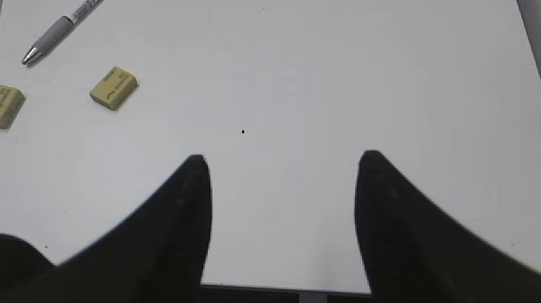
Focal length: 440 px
**If the yellow eraser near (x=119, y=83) were shoved to the left across the picture, would it head toward the middle or the edge?**
The edge.

**After the wrist spins the camera 180 degrees about its viewing axis, where does the yellow eraser appear, right or left?**
Right.

